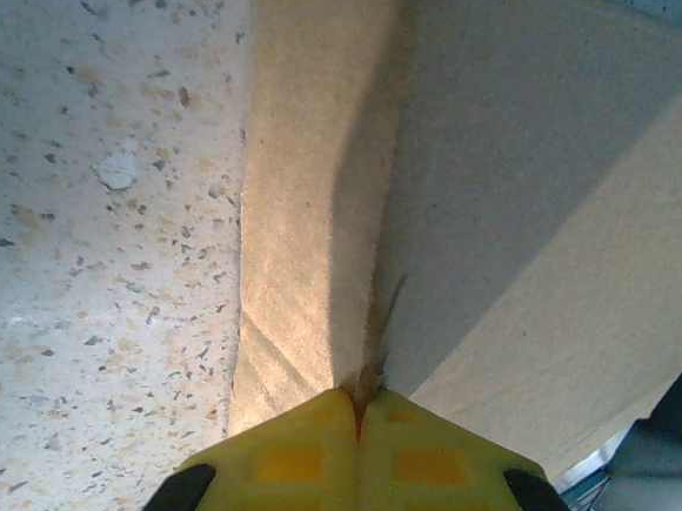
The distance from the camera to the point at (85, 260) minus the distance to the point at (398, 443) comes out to 27mm.
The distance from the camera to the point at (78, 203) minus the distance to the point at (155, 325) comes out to -22mm.
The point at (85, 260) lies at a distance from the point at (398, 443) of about 73mm.
